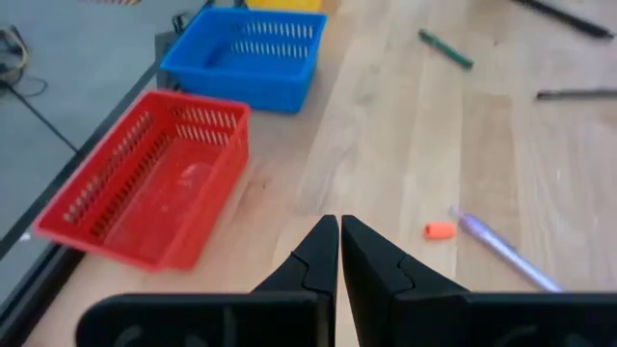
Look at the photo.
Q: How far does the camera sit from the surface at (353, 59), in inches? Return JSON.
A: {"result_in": 15.1}
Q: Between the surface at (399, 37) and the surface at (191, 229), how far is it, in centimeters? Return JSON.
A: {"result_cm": 34.5}
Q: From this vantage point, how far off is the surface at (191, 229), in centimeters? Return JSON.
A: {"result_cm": 22.3}
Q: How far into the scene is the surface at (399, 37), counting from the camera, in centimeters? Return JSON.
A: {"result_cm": 40.0}
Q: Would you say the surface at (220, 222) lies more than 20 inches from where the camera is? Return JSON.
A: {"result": false}
